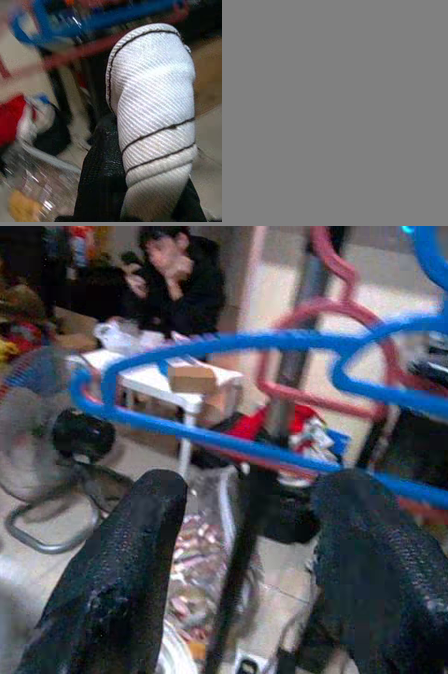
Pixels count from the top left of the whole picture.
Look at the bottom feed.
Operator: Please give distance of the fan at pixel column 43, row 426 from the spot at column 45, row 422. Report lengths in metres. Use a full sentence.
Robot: From the fan at pixel column 43, row 426 to the spot at column 45, row 422 it is 0.015 metres.
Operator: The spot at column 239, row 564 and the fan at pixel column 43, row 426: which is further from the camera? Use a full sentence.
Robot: Comparing the fan at pixel column 43, row 426 and the spot at column 239, row 564, the more distant object is the fan at pixel column 43, row 426.
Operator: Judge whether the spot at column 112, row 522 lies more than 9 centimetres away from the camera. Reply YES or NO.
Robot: NO
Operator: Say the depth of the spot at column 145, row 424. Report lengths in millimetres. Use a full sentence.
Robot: The camera sees the spot at column 145, row 424 at a depth of 242 millimetres.
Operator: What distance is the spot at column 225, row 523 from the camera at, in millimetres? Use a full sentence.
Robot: Along the camera's viewing axis, the spot at column 225, row 523 is 899 millimetres out.
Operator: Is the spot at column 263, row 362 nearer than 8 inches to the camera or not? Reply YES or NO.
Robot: NO
